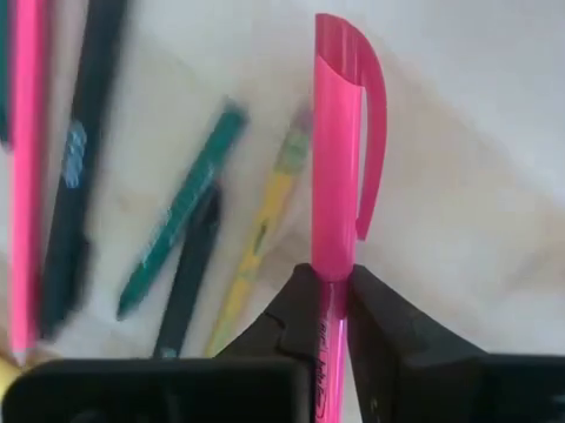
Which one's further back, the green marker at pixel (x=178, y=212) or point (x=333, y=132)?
The green marker at pixel (x=178, y=212).
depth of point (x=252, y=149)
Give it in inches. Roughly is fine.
Approximately 5 in.
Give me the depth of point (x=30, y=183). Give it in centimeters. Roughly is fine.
Approximately 13 cm.
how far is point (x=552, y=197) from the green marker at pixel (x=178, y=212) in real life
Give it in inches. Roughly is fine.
Approximately 5 in.
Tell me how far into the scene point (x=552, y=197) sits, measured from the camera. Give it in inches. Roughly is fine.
Approximately 5 in.
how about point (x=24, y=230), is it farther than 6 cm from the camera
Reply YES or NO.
YES.
